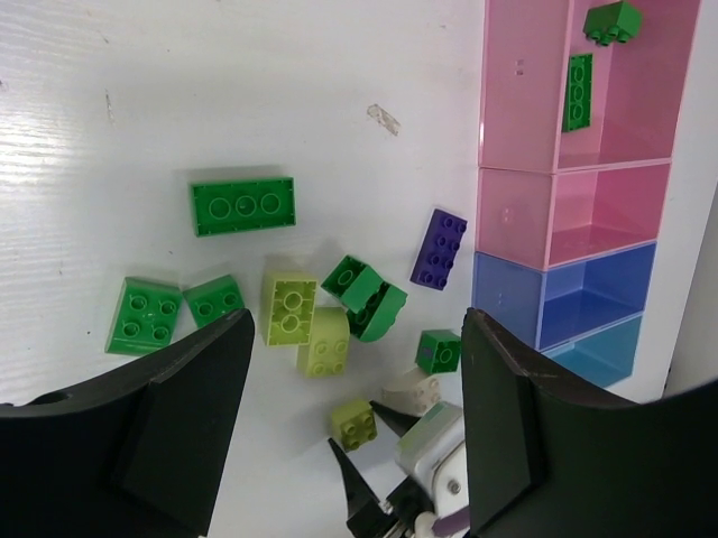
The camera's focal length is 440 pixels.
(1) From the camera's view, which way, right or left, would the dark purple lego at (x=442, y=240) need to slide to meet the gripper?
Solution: Left.
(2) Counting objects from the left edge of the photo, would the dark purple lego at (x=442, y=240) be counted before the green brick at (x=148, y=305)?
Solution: No.
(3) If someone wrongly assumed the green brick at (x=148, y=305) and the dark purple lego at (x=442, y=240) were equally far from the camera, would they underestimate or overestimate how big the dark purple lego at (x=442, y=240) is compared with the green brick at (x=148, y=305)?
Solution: Underestimate.
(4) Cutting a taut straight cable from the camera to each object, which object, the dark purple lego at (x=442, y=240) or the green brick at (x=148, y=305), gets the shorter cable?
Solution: The green brick.
